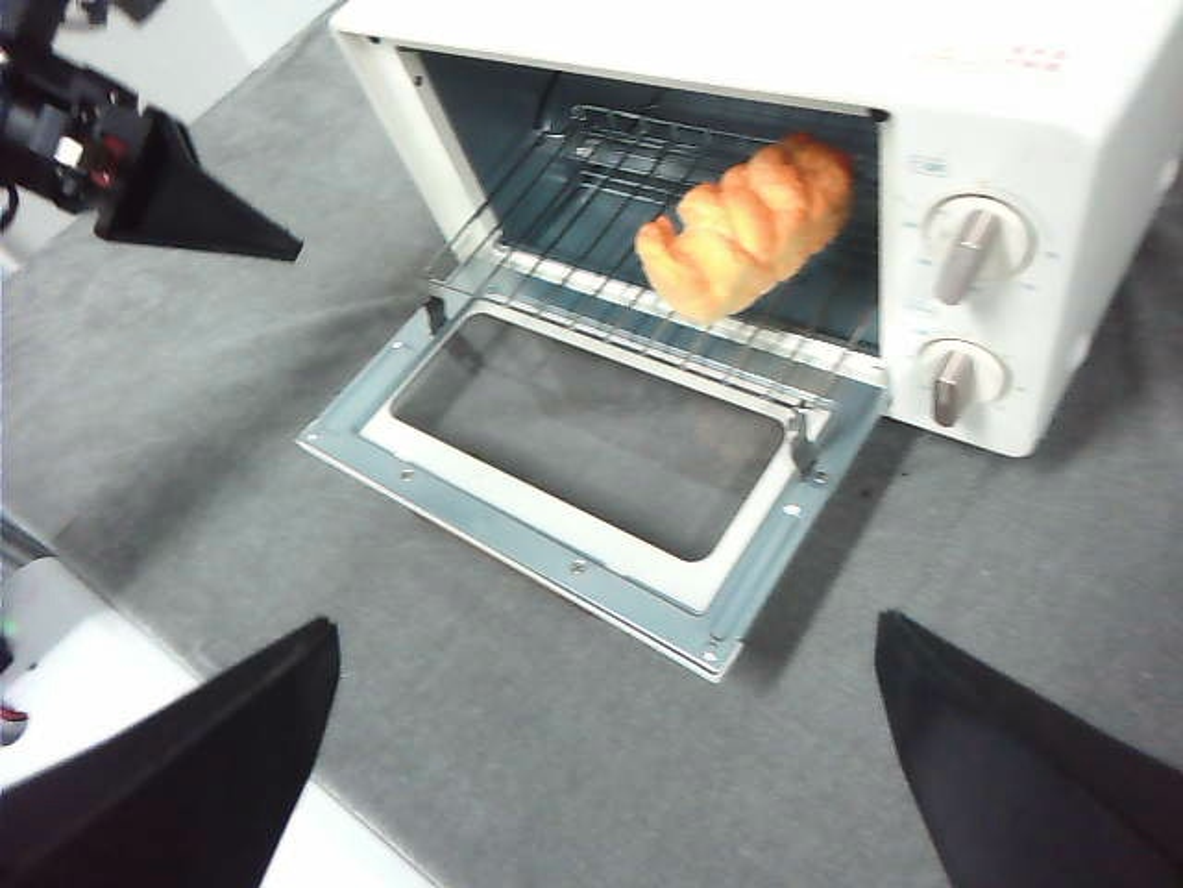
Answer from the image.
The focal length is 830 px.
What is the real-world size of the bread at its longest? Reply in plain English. It's about 10.4 centimetres long.
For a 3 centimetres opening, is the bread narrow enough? no
